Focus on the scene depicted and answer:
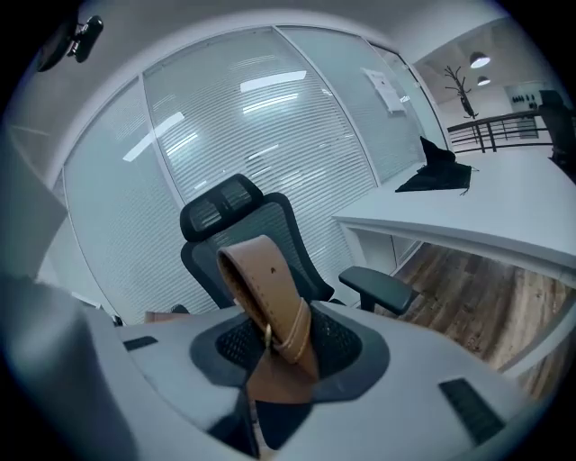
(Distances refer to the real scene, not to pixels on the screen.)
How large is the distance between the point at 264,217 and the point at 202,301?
0.595 metres

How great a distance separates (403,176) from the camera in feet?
2.351

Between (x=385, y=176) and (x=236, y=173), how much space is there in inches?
37.99

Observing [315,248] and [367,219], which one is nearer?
[367,219]

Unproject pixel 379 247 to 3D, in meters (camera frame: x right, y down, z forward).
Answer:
(0.660, 0.113, 0.886)

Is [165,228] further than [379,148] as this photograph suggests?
No

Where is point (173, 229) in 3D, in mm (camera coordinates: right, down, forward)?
(-593, -13, 573)

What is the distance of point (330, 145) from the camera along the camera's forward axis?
692 millimetres

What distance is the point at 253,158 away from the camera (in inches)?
24.24

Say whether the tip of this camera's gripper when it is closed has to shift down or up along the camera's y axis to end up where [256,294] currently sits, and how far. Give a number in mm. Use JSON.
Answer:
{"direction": "up", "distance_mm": 18}

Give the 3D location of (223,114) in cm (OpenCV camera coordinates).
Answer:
(-34.2, -61.2, 54.0)

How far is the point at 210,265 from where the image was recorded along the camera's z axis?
52.9 centimetres

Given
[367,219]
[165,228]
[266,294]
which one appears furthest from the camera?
[165,228]

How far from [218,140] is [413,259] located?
1.733m

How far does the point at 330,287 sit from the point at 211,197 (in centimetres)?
65.9

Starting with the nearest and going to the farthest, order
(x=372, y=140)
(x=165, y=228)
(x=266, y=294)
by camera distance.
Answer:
(x=266, y=294), (x=165, y=228), (x=372, y=140)

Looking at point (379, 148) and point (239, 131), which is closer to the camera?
point (239, 131)

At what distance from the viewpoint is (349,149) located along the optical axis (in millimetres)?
720

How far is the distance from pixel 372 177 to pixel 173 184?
115.9cm

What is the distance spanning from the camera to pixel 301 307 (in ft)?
0.302

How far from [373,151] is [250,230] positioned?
928 mm

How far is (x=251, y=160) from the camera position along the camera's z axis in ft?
2.020

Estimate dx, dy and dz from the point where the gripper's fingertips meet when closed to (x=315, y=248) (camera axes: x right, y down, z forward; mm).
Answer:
(155, 44, 644)

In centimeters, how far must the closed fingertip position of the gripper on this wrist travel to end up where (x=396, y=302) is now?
30.2

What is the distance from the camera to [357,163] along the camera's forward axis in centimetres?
74.5

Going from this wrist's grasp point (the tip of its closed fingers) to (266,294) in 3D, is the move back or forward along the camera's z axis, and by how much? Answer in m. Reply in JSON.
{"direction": "back", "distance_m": 0.032}

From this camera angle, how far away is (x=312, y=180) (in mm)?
697
